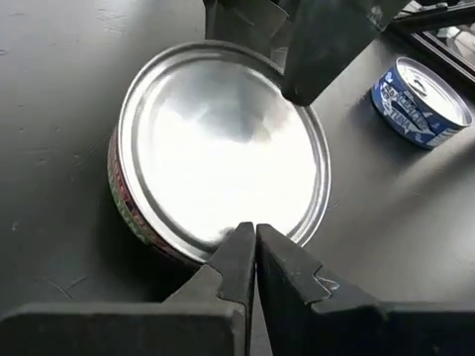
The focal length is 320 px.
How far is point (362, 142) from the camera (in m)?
0.241
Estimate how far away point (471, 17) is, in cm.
39.6
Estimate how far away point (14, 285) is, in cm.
9.9
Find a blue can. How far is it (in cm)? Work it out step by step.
Pixel: (419, 102)
Edges: (386, 72), (450, 137)
Size in pixels = √((450 − 386)² + (137 − 72)²) = 91 px
Physical size ≈ 7.7 cm
Depth = focal length × physical size / size in pixels = 320 × 7.7 / 91 = 27.1 cm
